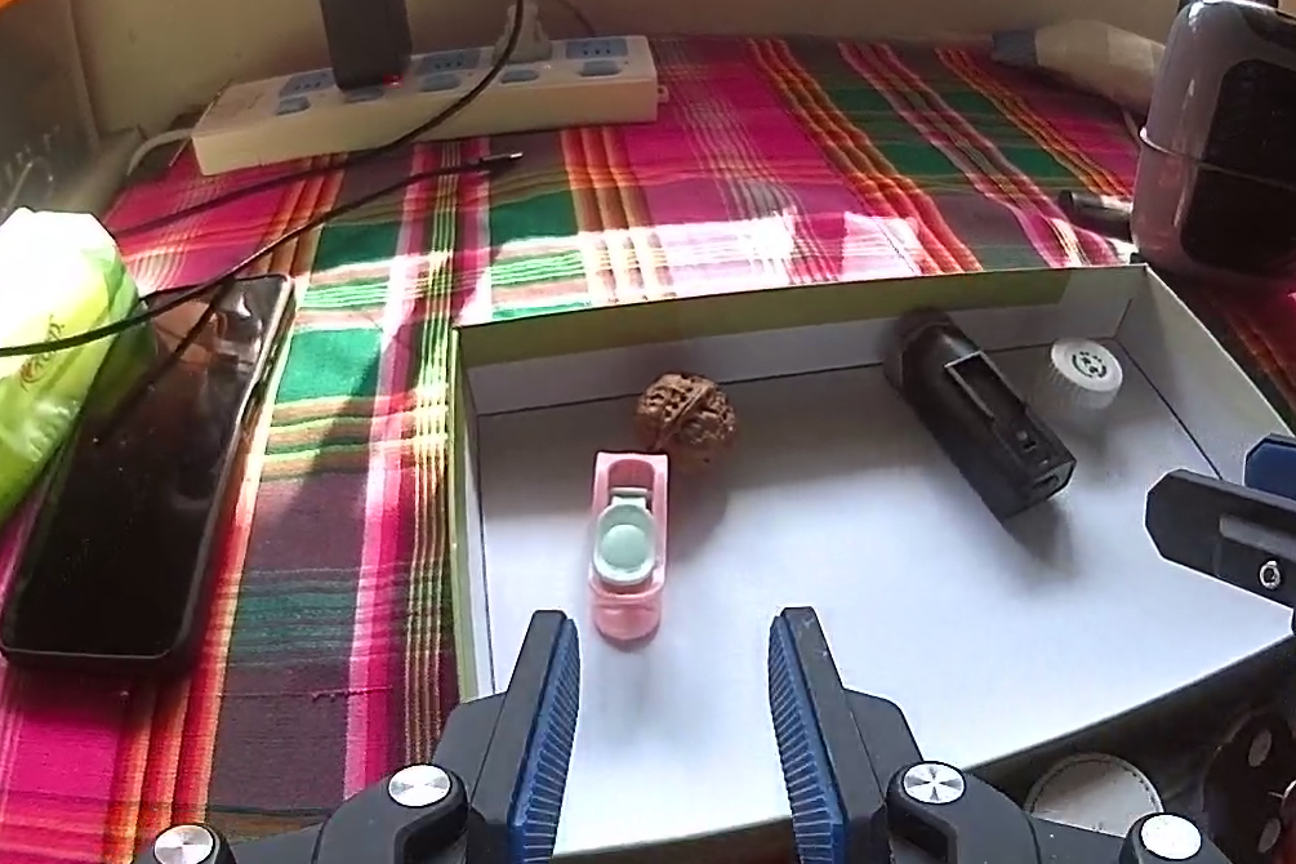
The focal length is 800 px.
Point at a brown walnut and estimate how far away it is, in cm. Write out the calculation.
Pixel: (682, 419)
Edges: (635, 417), (735, 417)
Apparent size = 735 − 635 = 100 px
Physical size ≈ 2.7 cm
Depth = focal length × physical size ÷ apparent size = 800 × 2.7 ÷ 100 = 21.6 cm
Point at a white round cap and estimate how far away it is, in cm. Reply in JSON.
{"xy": [1083, 381], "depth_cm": 22.6}
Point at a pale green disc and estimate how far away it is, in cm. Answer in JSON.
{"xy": [632, 548], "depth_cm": 17.6}
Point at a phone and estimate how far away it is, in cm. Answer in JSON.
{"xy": [143, 481], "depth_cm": 20.4}
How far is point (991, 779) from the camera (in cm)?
13.0
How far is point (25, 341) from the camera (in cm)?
20.6
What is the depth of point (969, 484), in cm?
22.0
